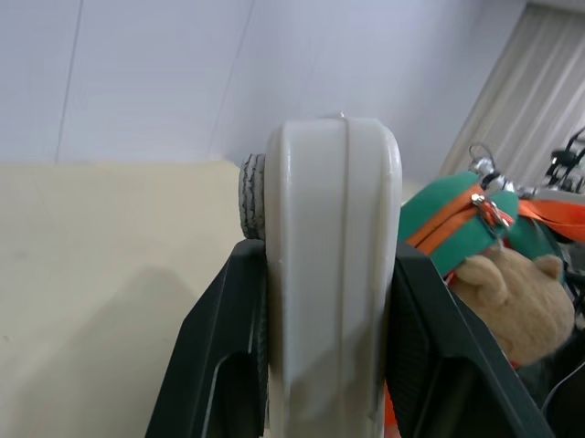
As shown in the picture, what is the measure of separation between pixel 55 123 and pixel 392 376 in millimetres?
655

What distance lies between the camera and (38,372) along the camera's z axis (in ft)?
0.936

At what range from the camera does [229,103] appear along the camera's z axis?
0.779 metres

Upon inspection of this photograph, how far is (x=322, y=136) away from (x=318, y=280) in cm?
2.9

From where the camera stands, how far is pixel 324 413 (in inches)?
3.03

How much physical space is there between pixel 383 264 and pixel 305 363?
26mm

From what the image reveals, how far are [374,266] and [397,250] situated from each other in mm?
12

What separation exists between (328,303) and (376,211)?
0.067 ft

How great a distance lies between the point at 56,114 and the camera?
1.830 feet

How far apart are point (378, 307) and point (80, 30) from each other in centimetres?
63.2

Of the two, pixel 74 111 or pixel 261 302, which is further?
pixel 74 111

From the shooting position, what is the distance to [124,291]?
397 mm

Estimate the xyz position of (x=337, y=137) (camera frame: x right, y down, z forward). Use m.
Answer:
(0.009, -0.017, 0.073)

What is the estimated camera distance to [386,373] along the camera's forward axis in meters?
0.077

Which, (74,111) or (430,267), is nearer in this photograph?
(430,267)

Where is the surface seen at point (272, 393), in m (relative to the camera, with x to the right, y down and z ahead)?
(-0.004, 0.038, 0.078)

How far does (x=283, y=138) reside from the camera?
2.87 inches

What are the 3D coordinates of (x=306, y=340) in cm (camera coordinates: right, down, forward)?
(0.3, 2.4, 7.3)

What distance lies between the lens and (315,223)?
0.071 metres

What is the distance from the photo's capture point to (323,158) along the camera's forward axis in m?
0.072

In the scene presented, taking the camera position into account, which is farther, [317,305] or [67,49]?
[67,49]
